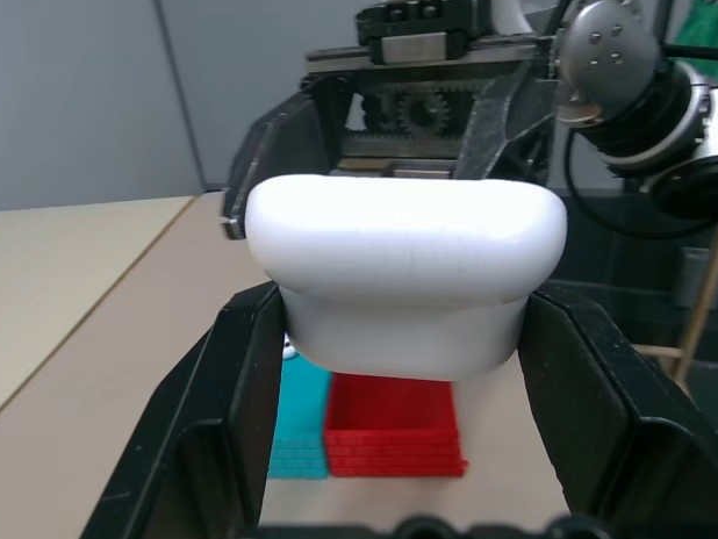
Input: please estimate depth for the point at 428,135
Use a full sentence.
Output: From where the picture was taken, the point at 428,135 is about 15.1 centimeters away.
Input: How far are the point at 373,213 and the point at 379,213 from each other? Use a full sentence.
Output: The Euclidean distance from the point at 373,213 to the point at 379,213 measures 0.1 centimeters.
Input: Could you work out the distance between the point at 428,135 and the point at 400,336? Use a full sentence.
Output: A string stretched from the point at 428,135 to the point at 400,336 would measure 8.5 centimeters.
